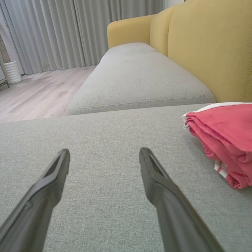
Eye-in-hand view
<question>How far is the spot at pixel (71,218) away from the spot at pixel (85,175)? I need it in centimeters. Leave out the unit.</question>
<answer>6.6</answer>
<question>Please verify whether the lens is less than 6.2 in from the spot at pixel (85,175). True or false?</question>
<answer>false</answer>
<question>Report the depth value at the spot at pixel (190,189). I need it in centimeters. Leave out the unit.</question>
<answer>21.7</answer>
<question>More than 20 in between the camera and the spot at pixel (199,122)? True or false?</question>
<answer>false</answer>
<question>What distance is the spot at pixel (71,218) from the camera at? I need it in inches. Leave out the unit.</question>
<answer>7.4</answer>
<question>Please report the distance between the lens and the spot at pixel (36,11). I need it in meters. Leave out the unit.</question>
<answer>3.232</answer>
